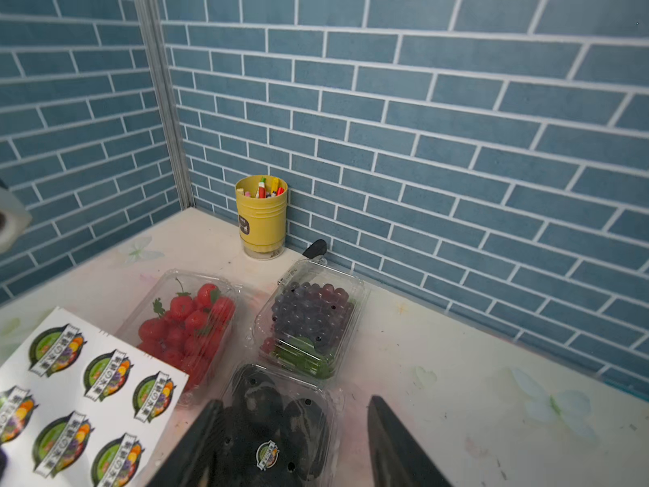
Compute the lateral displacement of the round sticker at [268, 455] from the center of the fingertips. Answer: 2.2 cm left.
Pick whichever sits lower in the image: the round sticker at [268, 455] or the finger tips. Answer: The round sticker at [268, 455].
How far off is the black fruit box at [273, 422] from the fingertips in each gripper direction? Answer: 1.8 cm left / 22.1 cm down / 14.2 cm forward.
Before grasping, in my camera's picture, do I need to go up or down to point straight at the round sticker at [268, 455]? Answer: Down.
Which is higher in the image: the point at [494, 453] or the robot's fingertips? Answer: The robot's fingertips.
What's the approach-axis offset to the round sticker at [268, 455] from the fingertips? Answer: 10.7 cm.
